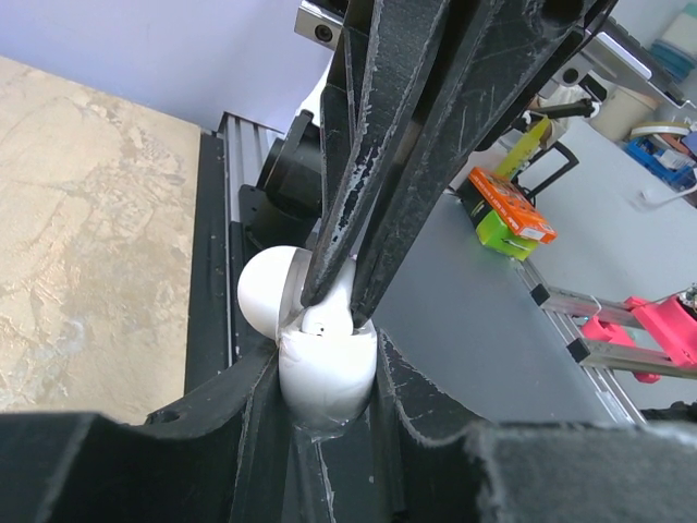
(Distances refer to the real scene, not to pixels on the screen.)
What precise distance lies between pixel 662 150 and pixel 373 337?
8.566 ft

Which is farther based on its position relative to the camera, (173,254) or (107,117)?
(107,117)

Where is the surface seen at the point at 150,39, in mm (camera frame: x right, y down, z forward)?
(-272, -299, 558)

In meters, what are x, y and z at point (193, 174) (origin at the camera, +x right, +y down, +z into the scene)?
(-0.198, -0.110, 0.516)

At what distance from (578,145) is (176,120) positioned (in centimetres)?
226.5

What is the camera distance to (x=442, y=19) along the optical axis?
0.09m

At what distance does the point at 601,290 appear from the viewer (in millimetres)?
2012

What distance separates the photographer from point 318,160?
0.38 m

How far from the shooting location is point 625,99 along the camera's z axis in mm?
2264

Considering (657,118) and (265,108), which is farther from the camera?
(657,118)

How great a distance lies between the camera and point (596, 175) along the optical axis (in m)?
2.16

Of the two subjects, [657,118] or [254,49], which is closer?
[254,49]

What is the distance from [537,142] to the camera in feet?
2.82

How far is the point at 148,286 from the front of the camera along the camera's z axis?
36.8cm

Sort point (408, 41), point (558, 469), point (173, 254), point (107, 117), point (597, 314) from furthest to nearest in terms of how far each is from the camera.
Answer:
1. point (597, 314)
2. point (107, 117)
3. point (173, 254)
4. point (408, 41)
5. point (558, 469)

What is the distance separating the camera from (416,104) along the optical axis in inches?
3.61

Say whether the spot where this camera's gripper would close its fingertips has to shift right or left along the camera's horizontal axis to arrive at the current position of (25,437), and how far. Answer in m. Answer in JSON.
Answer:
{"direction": "left", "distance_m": 0.017}

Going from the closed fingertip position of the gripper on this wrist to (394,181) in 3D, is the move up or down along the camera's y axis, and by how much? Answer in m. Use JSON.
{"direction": "up", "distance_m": 0.043}

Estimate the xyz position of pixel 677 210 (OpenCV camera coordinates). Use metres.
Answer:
(1.457, -0.244, 1.895)

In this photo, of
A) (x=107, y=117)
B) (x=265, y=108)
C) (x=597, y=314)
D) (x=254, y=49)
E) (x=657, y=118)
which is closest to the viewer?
(x=107, y=117)

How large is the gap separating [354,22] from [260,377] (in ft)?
0.33

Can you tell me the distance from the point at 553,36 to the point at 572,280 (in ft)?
7.51

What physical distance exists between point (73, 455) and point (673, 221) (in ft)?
7.80

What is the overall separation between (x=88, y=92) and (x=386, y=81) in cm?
59.1

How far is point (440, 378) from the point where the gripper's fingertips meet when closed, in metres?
0.34

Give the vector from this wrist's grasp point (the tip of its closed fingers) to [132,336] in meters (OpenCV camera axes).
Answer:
(-0.165, 0.031, 0.179)

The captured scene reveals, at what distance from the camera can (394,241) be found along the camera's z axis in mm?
99
